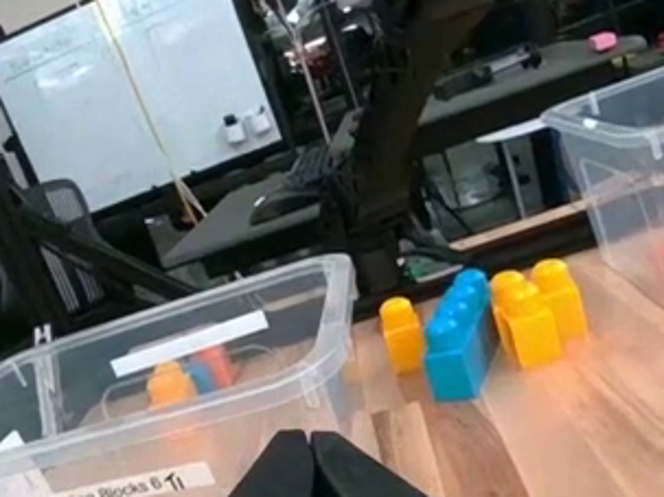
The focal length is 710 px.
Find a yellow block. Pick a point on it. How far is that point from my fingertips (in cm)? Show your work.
Where the fingertips would meet: pixel (316, 459), depth ≈ 10.9 cm
Yellow block: pixel (553, 281), depth ≈ 53.9 cm
Ahead = object depth - fingertip depth = 53.9 - 10.9 = 43.0 cm
Right of the fingertips ≈ 22.2 cm
Down from the fingertips ≈ -6.2 cm
Straight-line distance = √(ahead² + right² + down²) = √(43.0² + 22.2² + (-6.2)²) = 48.8 cm
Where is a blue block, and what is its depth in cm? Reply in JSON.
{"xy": [461, 333], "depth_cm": 52.3}
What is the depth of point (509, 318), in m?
0.532
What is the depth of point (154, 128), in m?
3.550
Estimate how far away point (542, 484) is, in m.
0.400
